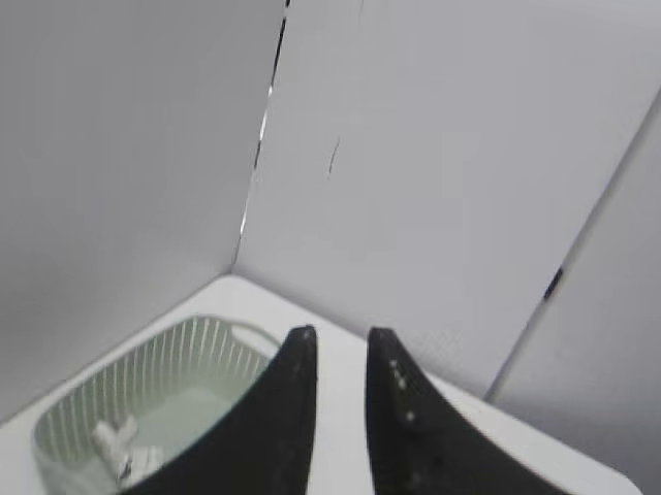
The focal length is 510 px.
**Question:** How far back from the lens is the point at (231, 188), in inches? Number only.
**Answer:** 26.1

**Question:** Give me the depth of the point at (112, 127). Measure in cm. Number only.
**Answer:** 43.3

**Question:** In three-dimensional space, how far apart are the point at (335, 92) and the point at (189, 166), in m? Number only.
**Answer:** 0.201

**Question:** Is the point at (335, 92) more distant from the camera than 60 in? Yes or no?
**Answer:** No

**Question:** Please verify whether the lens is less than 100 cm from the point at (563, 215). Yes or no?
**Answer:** Yes

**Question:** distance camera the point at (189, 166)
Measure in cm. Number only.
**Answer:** 55.7

